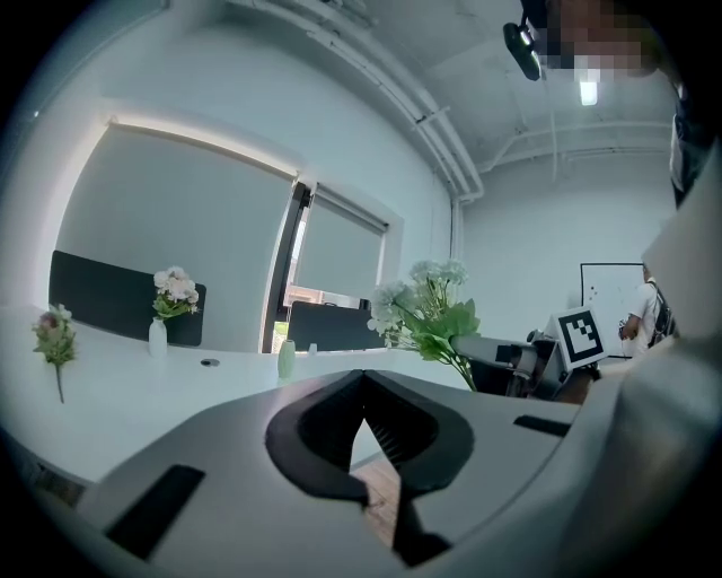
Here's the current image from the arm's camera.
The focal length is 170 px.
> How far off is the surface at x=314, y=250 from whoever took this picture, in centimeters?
Roughly 101.4 cm.
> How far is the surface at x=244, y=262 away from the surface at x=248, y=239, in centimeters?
Estimated: 11.5 cm.
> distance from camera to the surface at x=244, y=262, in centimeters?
Approximately 73.3 cm.
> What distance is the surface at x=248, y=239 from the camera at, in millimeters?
Somewhere near 739 mm.
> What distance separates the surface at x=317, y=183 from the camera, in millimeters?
962 mm.
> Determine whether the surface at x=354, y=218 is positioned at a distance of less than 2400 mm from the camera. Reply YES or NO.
YES.
